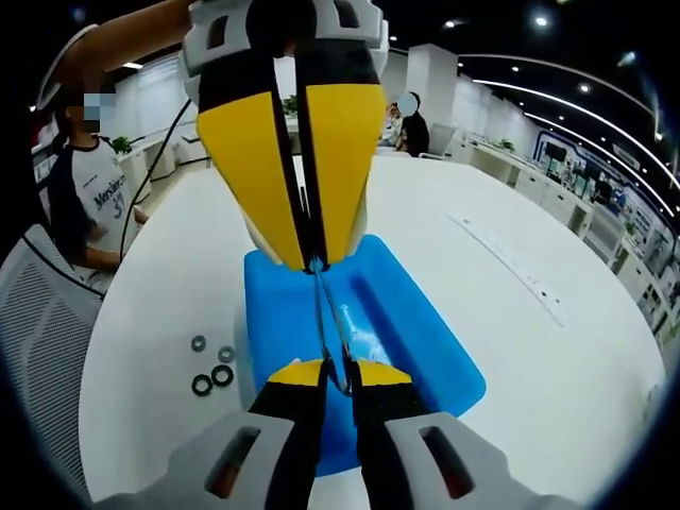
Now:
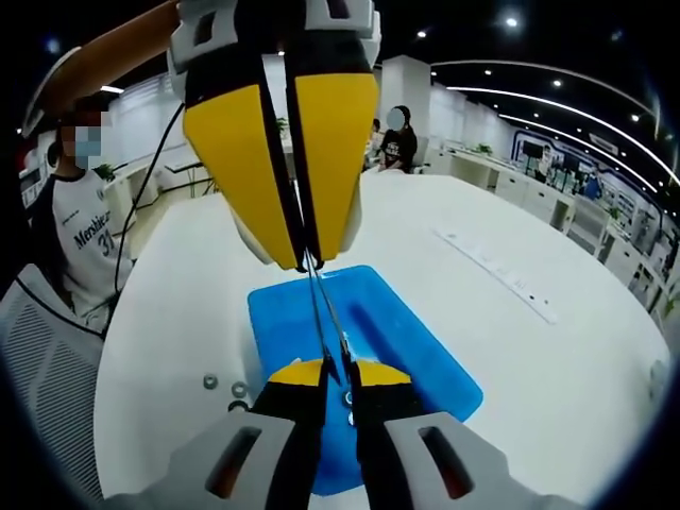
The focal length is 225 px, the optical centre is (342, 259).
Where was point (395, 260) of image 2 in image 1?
[407, 239]
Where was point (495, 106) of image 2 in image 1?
[521, 104]
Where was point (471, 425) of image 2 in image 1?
[472, 418]
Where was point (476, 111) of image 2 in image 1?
[501, 106]
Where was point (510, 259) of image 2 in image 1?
[525, 253]
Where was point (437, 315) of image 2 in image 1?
[445, 297]
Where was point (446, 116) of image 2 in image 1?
[471, 108]
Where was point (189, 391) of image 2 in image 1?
[178, 354]
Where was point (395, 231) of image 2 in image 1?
[410, 210]
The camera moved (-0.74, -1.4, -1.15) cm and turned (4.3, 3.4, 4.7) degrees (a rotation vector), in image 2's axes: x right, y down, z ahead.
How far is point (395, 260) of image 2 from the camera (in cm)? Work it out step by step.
In image 1: (407, 239)
Lens distortion: small
With the camera's turn undone = (407, 239) rotated by (-4.3, -3.4, -4.7) degrees = (391, 251)
Disparity in y = 251 − 260 = -9 px, too small to triangulate
Depth by eye ≈ 32.8 cm
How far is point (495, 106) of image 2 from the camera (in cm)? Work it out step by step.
In image 1: (521, 104)
Lens distortion: too large to triangulate
Depth by eye ≈ 384.3 cm
